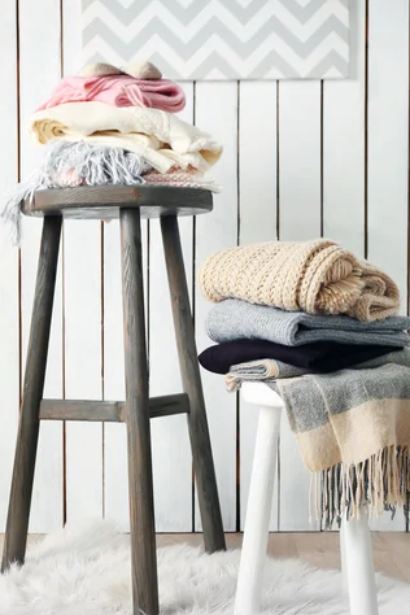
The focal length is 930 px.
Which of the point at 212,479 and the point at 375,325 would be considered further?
the point at 212,479

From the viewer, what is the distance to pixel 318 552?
184 cm

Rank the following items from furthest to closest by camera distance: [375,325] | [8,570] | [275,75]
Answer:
[275,75] > [8,570] > [375,325]

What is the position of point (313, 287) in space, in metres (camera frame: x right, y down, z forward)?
(0.15, -0.03, 1.26)

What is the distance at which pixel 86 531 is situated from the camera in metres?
1.86

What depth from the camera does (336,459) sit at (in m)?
1.25

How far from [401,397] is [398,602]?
356 millimetres

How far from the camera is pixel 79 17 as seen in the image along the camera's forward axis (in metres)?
1.99

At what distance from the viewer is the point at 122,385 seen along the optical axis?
2.02 m

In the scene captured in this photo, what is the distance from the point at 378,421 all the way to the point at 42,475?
1013mm

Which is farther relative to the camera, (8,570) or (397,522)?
(397,522)

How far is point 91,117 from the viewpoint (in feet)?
5.05

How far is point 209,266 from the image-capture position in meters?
1.48

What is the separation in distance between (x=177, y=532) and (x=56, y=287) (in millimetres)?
595

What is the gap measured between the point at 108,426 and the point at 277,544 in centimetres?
44

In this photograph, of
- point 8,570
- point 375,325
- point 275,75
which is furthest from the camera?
point 275,75

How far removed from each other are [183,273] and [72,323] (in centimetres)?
39

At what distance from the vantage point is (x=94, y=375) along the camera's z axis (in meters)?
2.02

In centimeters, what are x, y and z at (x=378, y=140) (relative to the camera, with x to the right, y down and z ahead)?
(37, -36, 201)

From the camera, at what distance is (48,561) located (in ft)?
5.55

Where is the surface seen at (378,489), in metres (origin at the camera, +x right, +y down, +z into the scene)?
(0.23, 0.24, 1.21)

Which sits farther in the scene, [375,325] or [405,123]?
[405,123]

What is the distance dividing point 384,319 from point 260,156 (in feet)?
2.39
